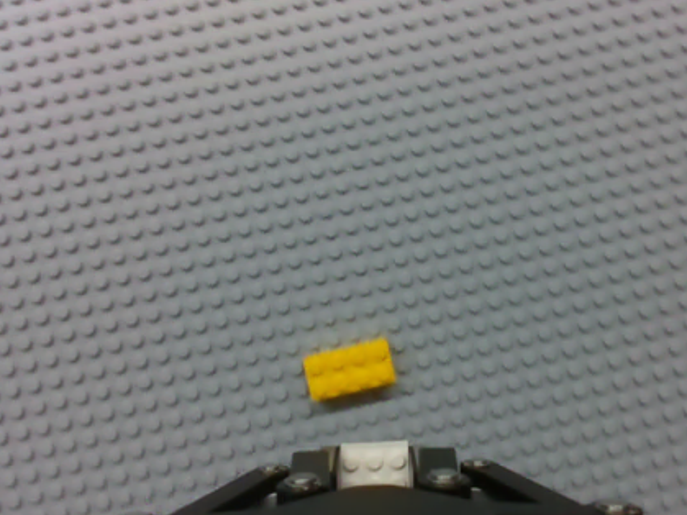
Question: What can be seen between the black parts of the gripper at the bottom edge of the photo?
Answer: A white piece with studs, like a toy brick, sits between the black parts.

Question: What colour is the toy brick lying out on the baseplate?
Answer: Yellow

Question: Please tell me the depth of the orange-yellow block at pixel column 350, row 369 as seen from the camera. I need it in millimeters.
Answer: The distance between the lens and the orange-yellow block at pixel column 350, row 369 is 275 mm.

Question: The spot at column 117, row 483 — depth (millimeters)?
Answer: The distance from the camera to the spot at column 117, row 483 comes out to 284 mm.

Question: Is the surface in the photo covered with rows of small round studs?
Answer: Yes, rows of small round studs cover the surface.

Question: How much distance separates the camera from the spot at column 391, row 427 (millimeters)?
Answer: The image puts the spot at column 391, row 427 at a depth of 282 mm.

